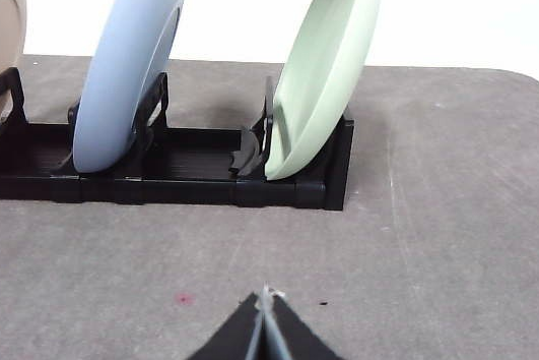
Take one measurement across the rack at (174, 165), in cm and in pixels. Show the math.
Physical size ~ 8.7 cm
Edges: (143, 203), (146, 94)
Apparent size = sqrt((146 - 143)**2 + (203 - 94)**2) = 109 px
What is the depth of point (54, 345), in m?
0.258
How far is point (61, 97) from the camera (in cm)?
57.2
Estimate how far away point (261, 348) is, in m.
0.113
